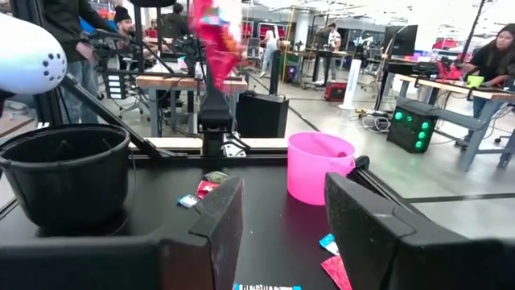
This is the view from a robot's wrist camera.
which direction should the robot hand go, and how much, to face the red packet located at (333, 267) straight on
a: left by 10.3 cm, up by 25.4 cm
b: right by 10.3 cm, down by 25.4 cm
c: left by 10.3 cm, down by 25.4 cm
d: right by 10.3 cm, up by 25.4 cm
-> b
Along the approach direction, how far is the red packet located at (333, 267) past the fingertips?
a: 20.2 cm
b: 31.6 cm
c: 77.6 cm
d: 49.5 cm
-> a
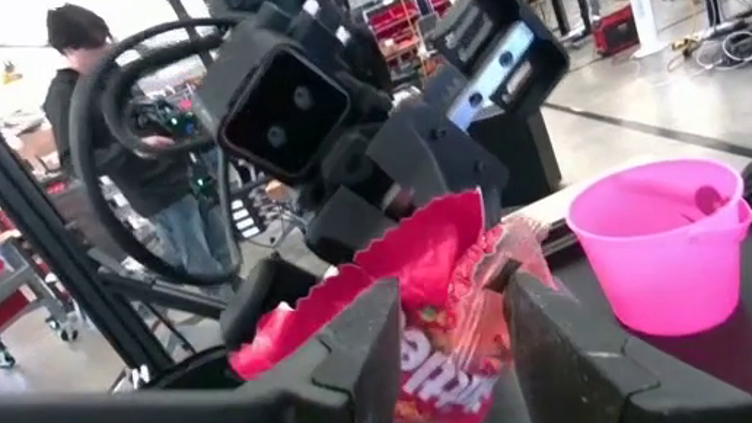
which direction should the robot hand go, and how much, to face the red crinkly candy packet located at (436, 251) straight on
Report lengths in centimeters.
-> Left by 0.5 cm, up by 1.1 cm
